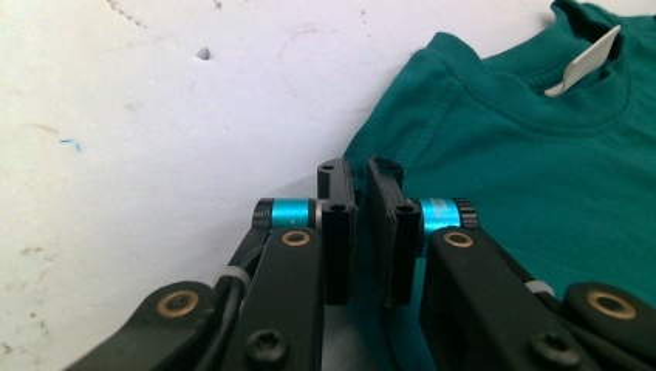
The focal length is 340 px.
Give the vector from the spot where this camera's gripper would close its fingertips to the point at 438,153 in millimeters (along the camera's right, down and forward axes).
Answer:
(28, -17, 4)

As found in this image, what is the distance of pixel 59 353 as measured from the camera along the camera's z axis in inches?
3.03

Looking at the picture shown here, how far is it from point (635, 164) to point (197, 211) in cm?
17.1

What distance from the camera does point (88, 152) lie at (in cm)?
10.0

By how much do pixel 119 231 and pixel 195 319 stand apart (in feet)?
0.17

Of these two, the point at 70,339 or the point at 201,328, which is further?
the point at 70,339

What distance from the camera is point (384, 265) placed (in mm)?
81

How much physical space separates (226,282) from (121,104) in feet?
0.27

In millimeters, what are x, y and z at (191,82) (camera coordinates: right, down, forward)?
(-49, -37, 121)

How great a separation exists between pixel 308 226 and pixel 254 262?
16mm

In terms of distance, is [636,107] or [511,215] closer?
[511,215]

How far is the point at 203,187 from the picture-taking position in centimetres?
10.2

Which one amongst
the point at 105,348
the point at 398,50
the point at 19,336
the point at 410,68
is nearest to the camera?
the point at 105,348

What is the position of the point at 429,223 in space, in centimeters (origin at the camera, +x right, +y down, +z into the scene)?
(2.5, 0.9, 8.1)

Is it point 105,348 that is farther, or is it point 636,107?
point 636,107

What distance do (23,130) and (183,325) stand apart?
0.305 ft

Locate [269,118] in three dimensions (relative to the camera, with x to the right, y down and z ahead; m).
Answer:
(-0.020, -0.024, 0.121)

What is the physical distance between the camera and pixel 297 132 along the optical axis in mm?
121

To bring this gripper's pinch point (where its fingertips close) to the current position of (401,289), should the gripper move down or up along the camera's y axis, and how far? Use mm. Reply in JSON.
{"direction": "down", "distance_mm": 19}

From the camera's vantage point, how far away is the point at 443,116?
0.13m

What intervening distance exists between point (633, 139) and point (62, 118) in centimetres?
22.5

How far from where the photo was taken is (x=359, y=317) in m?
0.09

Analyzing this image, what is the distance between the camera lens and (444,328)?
70 mm

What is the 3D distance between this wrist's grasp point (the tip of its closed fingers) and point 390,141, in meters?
0.02

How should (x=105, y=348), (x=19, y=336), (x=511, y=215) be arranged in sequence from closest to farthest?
1. (x=105, y=348)
2. (x=19, y=336)
3. (x=511, y=215)

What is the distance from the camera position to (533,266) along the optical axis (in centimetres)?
9.9

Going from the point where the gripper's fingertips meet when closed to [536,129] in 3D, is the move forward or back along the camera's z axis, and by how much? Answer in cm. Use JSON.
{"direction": "forward", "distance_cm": 2.3}
